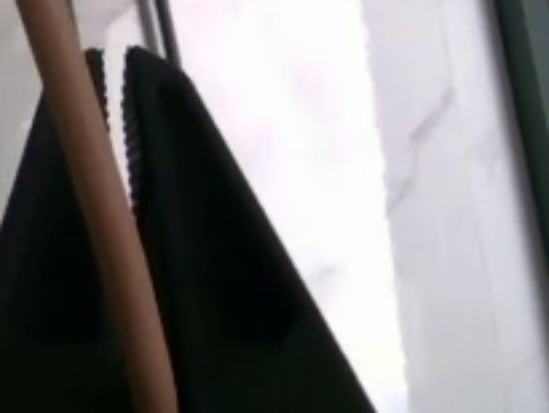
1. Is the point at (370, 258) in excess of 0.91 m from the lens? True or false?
True.
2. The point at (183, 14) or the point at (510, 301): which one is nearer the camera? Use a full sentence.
Comparing the point at (183, 14) and the point at (510, 301), the smaller distance from the camera belongs to the point at (183, 14).
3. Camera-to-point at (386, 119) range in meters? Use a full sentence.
The camera sees the point at (386, 119) at a depth of 1.39 m.
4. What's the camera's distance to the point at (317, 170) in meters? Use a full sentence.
The point at (317, 170) is at a depth of 1.31 m.
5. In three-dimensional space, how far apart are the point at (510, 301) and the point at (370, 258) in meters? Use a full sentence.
Measured point to point, the point at (510, 301) and the point at (370, 258) are 0.24 m apart.
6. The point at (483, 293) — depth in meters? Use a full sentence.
The point at (483, 293) is at a depth of 1.43 m.
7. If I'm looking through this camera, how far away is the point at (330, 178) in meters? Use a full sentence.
Looking through the camera, the point at (330, 178) is about 1.32 m away.
